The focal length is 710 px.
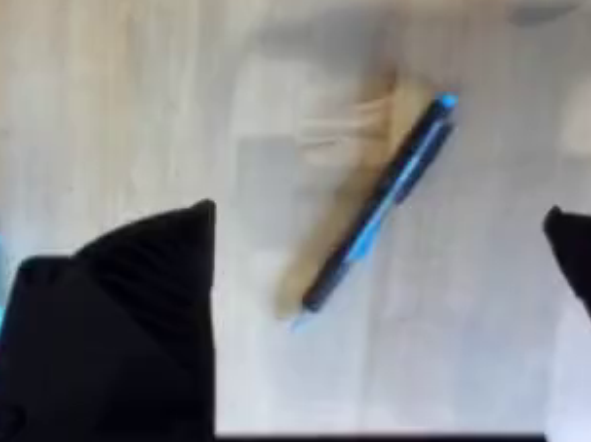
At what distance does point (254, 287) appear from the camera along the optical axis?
0.395m

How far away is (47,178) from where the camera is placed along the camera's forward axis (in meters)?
0.410

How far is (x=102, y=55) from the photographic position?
39.0 centimetres

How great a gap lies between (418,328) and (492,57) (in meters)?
0.141

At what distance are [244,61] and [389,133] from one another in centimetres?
8.5

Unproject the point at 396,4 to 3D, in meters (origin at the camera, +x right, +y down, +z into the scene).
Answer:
(0.050, -0.107, 0.355)

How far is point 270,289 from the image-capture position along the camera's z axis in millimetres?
394

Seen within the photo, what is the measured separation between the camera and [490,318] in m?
0.373

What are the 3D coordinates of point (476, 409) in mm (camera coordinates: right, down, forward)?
(92, 97, 382)

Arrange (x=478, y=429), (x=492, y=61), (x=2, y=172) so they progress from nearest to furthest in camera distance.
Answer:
(x=492, y=61) < (x=478, y=429) < (x=2, y=172)

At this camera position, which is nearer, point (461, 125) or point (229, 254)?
point (461, 125)

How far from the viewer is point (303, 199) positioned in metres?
0.381

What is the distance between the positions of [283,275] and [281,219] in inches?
1.24

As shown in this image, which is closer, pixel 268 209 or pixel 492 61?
pixel 492 61

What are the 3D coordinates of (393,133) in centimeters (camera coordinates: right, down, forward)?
(4.9, -4.5, 36.6)

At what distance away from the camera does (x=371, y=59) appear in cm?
36.2

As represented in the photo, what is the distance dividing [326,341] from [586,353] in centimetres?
12.7

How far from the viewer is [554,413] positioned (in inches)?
14.79

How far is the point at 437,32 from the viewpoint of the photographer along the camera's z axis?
0.354 m

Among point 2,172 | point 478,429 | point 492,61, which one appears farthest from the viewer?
point 2,172

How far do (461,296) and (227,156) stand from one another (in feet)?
0.465

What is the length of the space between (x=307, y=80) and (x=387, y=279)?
0.112 meters
